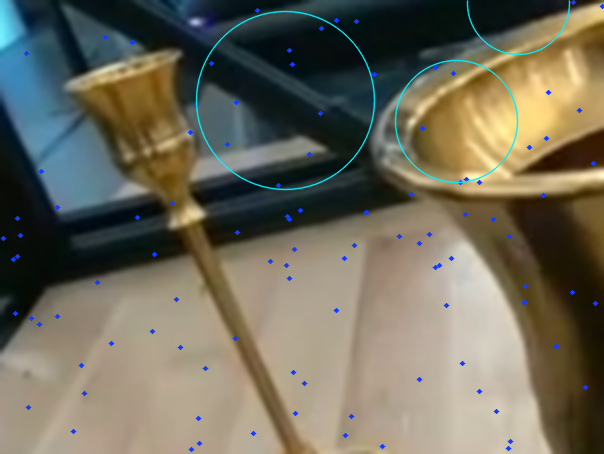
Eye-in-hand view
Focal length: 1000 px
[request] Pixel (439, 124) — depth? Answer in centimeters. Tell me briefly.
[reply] About 7.2 centimetres.
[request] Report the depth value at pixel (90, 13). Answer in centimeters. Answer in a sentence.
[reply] I'd estimate 57.2 centimetres.
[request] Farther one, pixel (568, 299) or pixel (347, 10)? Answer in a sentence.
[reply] The farther one is pixel (347, 10).
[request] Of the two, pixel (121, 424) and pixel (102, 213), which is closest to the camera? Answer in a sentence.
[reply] Pixel (121, 424) is the nearer one.
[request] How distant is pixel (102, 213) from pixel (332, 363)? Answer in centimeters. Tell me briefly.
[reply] Estimated: 26.9 centimetres.
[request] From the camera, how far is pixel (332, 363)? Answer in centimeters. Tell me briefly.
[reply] Looks like 44.1 centimetres.
